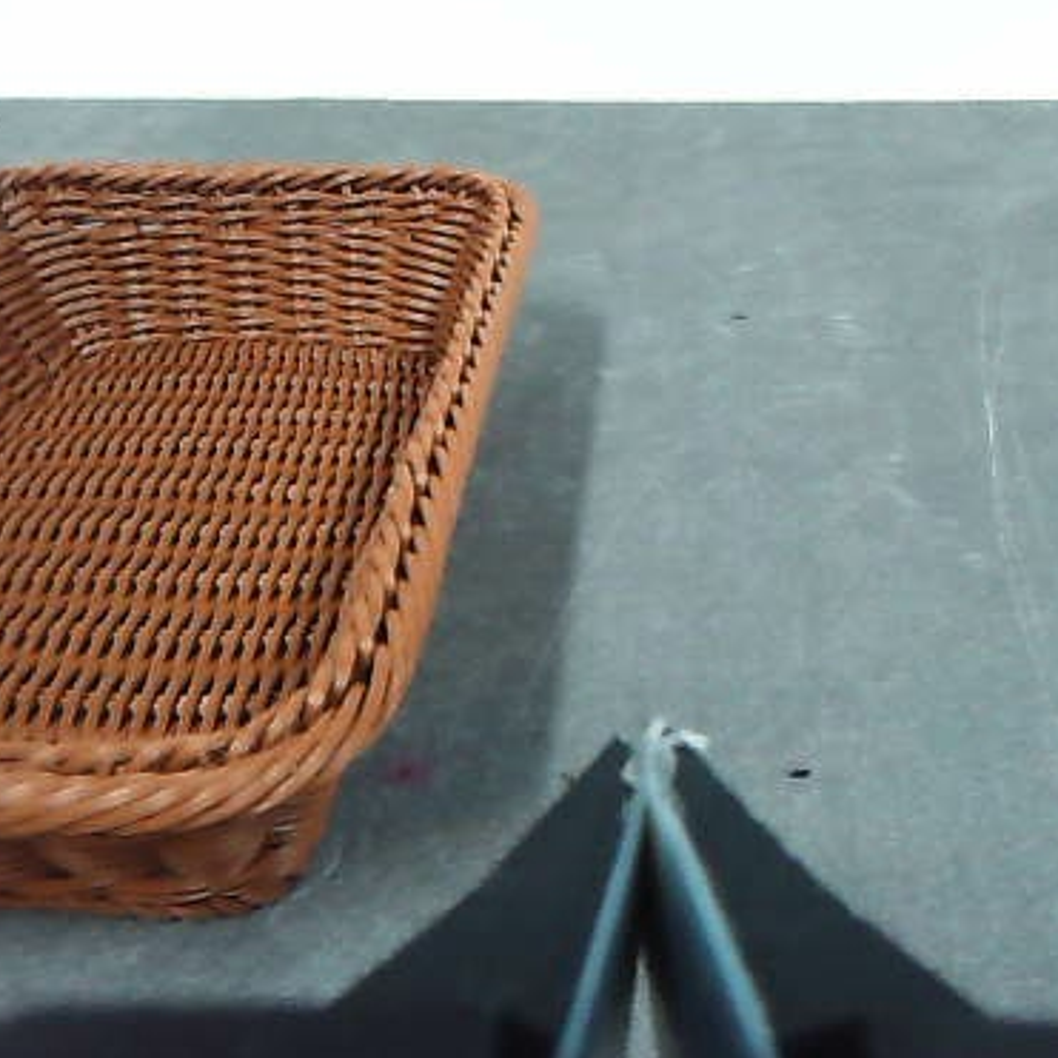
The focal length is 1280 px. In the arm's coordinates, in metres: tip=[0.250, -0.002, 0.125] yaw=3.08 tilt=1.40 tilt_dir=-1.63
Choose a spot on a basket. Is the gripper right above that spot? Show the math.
Basket: at (112, 526)
Where the gripper would land: below the image
Gap right in the image ≈ -0.145 m
Gap up in the image ≈ 0.194 m
Image right, in the arm's axes = (cos(yaw), sin(yaw)) = (cos(3.08), sin(3.08)) = (-0.998, 0.062)
Image up, in the arm's axes = (-sin(yaw), cos(yaw)) = (-0.062, -0.998)
Move = gap right · image right + gap up · image up = -0.145 · (-0.998, 0.062) + 0.194 · (-0.062, -0.998) = (0.133, -0.203) m
New position = tip + move = (0.250, -0.002) + (0.133, -0.203) = (0.383, -0.205) m
Distance to move = √(0.133² + (-0.203)²) = 0.243 m
Lined up (within 0.02 m)? 0.243 ≥ 0.02, so no
